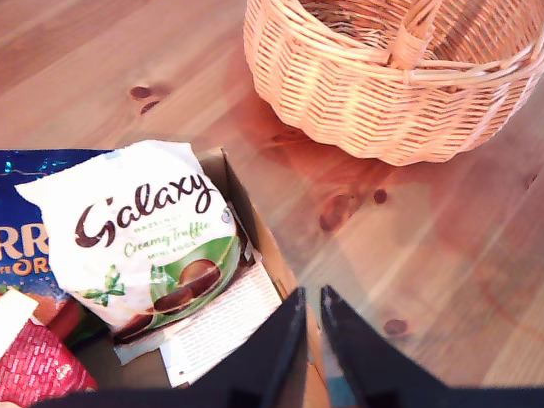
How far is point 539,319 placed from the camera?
316 mm

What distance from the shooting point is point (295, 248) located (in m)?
0.34

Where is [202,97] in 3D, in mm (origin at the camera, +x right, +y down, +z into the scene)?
(-59, -91, 392)

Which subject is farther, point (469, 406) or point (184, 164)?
point (184, 164)

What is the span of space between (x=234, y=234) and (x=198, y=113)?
14.8 centimetres

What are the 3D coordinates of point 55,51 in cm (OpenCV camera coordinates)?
(-18.8, -13.3, 40.7)

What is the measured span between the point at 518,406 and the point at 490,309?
30.0 cm

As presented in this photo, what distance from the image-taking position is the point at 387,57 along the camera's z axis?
25.9cm

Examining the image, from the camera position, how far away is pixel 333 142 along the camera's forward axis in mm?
344

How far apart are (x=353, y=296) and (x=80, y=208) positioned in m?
0.19

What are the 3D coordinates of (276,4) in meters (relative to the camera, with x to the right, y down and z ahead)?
(0.003, -0.121, 0.275)

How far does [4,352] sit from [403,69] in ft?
0.84

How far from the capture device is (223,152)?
0.30m

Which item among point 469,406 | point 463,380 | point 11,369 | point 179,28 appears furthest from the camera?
point 179,28

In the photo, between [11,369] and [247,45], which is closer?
[11,369]

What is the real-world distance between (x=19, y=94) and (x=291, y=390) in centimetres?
37.9

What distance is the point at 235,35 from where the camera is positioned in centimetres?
42.4

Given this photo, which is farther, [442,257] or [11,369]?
[442,257]

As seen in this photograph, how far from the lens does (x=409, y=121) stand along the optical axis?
0.979 feet

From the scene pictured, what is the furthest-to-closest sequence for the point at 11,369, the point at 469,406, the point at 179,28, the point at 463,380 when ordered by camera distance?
the point at 179,28, the point at 463,380, the point at 11,369, the point at 469,406

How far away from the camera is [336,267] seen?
32.9 centimetres

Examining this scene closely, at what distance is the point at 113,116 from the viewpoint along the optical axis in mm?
380

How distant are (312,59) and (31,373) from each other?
228mm
